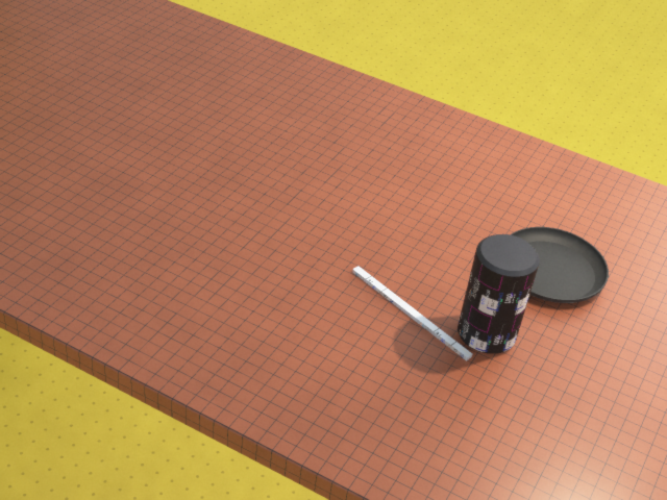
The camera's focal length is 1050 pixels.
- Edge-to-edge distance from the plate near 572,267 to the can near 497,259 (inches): 1.9
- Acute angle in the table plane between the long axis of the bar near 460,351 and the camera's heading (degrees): 48
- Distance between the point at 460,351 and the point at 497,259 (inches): 4.7
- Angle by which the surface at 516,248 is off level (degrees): 0
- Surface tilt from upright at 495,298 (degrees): 0
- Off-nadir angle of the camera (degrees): 49
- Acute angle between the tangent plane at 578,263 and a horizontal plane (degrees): 0
